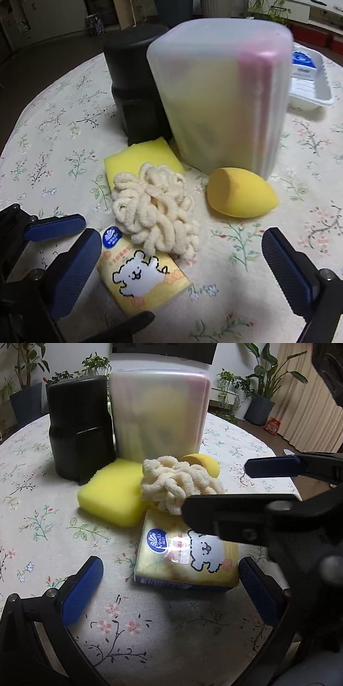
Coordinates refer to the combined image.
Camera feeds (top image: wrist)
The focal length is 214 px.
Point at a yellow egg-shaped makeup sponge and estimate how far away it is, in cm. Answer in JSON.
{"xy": [241, 193], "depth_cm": 14.9}
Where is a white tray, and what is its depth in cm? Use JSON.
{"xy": [316, 93], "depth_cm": 25.4}
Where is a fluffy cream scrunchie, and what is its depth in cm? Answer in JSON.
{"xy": [156, 208], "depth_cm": 12.7}
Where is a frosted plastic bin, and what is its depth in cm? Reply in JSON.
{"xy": [222, 97], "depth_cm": 13.0}
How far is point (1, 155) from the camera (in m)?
0.264
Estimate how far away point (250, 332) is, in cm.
11.8
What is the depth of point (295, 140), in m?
0.214
